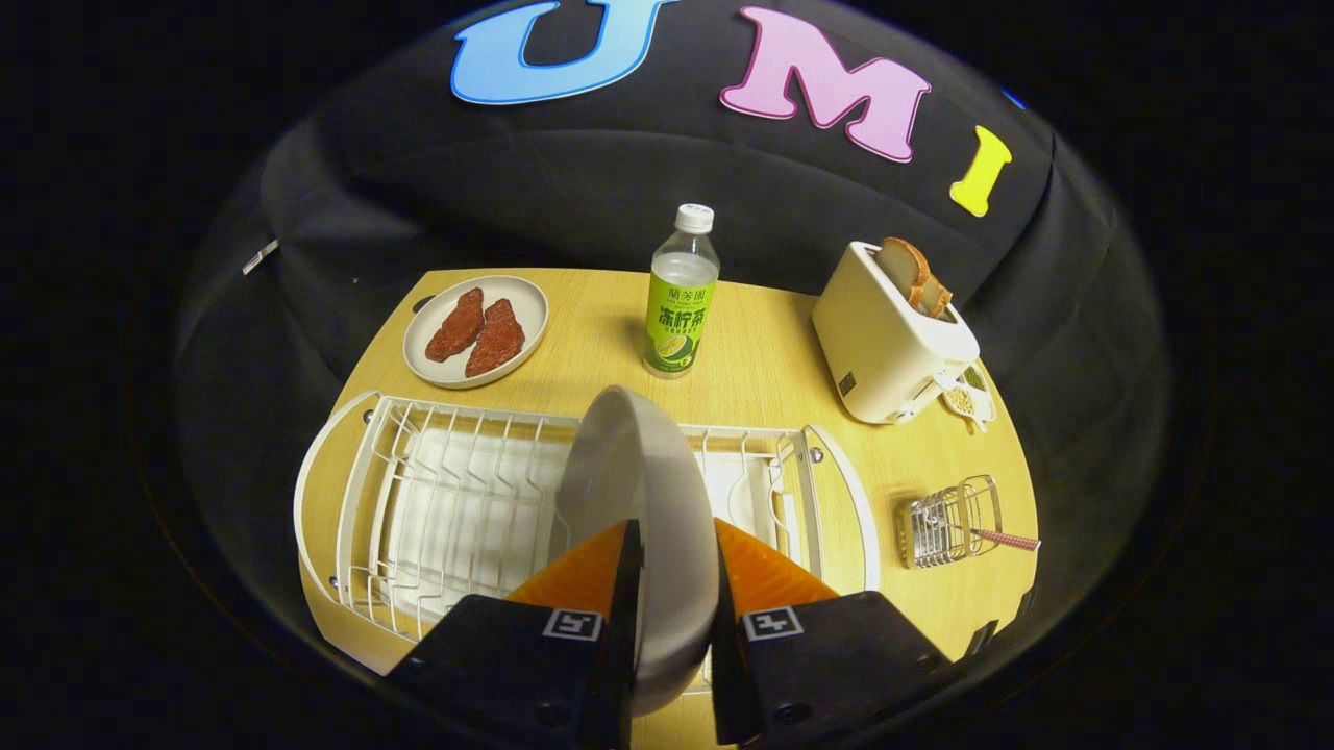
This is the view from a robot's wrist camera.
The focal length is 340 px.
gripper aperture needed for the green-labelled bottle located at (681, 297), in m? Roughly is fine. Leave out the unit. 0.06
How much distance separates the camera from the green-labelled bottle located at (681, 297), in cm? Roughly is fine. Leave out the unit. 28
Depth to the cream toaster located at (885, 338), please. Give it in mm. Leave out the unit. 305
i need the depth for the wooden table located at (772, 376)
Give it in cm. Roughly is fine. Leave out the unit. 39
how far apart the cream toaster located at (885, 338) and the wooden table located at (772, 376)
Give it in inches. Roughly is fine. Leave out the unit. 6
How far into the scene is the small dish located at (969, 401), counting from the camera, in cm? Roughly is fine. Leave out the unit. 39
